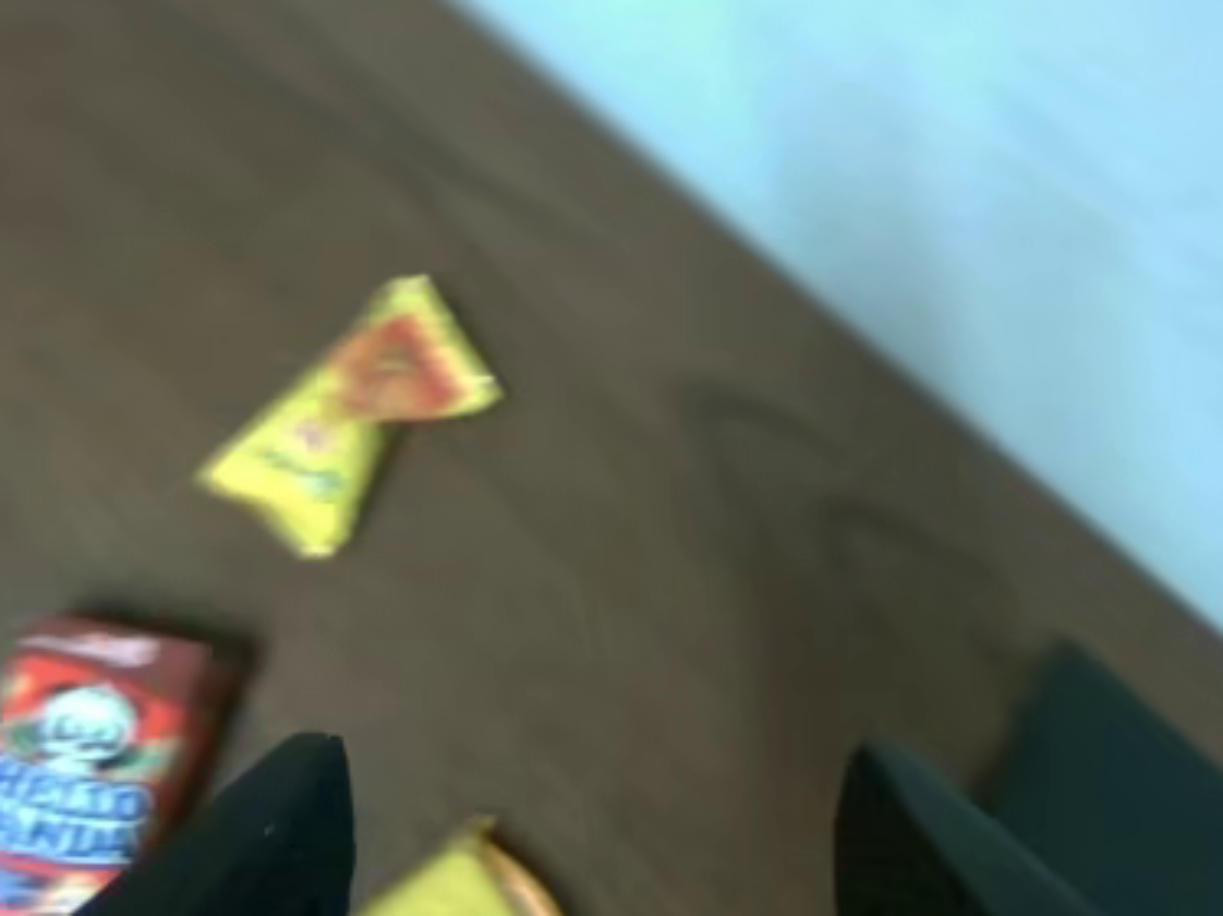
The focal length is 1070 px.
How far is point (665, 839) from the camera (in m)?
0.448
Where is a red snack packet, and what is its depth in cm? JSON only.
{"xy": [96, 740], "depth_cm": 36.4}
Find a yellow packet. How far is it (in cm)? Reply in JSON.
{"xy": [400, 374], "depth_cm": 46.4}
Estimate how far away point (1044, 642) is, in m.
0.534
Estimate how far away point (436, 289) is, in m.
0.525
